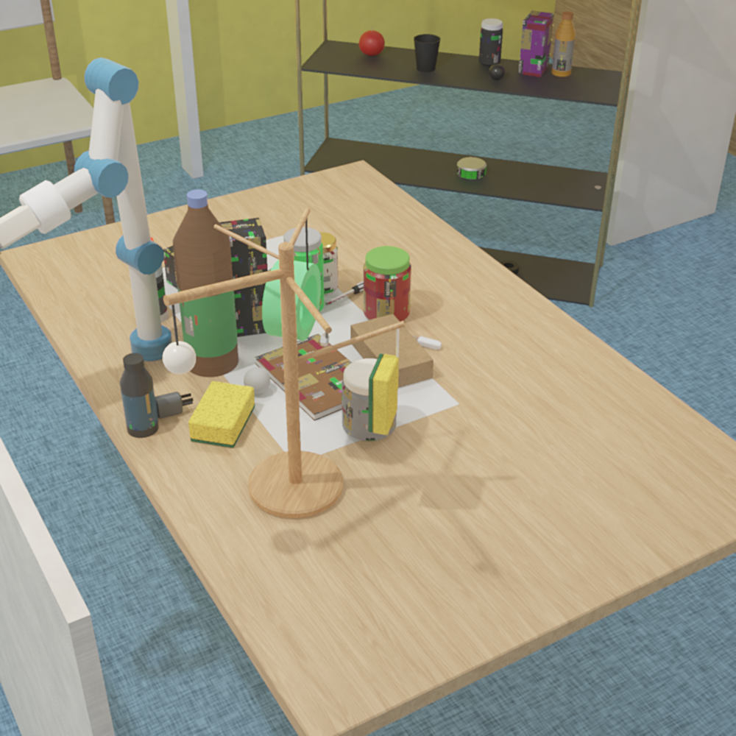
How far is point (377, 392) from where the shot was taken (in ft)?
4.875

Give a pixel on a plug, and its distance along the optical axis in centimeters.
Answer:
(428,342), 192.2 centimeters

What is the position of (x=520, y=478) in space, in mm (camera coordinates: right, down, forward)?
(224, 162, 1660)

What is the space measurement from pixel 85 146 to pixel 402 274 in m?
2.507

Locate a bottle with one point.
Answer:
[200, 269]

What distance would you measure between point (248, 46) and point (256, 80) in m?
0.141

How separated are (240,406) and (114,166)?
0.401 m

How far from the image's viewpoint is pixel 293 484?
63.98 inches

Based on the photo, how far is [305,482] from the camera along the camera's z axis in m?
1.629

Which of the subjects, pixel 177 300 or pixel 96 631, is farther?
pixel 96 631

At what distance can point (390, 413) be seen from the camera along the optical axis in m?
1.520

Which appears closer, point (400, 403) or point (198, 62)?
point (400, 403)

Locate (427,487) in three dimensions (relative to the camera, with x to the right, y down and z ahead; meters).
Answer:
(0.087, 0.173, 1.643)

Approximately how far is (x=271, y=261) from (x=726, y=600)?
3.910 ft

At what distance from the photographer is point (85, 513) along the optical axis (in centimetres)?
259.8

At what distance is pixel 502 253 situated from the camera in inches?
139.84

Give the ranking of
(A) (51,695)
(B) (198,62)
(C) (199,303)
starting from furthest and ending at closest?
(B) (198,62) → (C) (199,303) → (A) (51,695)

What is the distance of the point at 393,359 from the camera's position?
1509 mm

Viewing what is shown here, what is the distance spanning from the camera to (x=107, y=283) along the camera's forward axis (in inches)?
82.36
